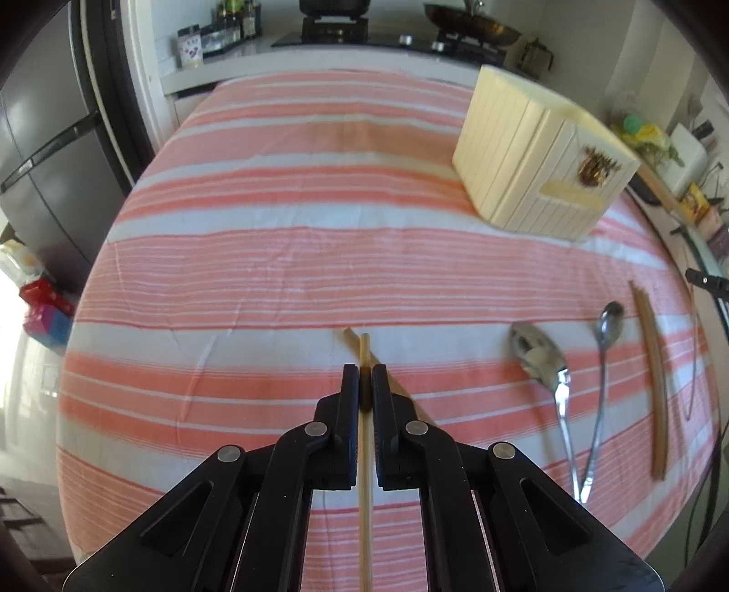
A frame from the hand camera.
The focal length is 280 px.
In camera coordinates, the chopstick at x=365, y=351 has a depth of 14.5 cm.
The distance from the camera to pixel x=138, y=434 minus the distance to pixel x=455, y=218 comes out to -11.0 cm.
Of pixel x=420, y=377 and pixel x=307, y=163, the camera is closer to pixel x=420, y=377.
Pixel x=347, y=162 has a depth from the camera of 25.2 cm.
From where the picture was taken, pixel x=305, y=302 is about 17.6 cm away.
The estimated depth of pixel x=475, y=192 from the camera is 23.8 cm.
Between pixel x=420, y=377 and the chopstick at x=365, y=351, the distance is 4.0 cm.
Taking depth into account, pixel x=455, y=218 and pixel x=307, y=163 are 14.9 cm apart.
